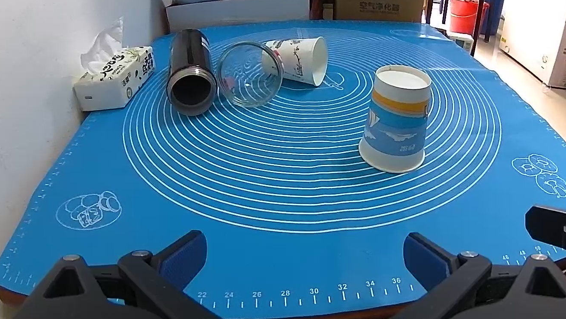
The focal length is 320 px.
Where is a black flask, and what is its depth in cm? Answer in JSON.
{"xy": [190, 71], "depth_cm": 35.5}
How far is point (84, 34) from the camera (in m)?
0.396
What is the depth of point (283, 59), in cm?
42.0
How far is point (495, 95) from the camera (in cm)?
43.9
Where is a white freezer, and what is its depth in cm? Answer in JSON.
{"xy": [551, 20], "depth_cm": 143.0}
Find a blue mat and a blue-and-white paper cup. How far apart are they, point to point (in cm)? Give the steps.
Blue mat: at (298, 204), depth ~ 27.2 cm
Blue-and-white paper cup: at (396, 118), depth ~ 27.4 cm
Gap in the image plane ~ 11.3 cm
Depth gap = 27.4 - 27.2 = 0.2 cm
Straight-line distance = sqrt(gap in the image plane**2 + depth gap**2) = sqrt(11.3**2 + 0.2**2) = 11.3 cm
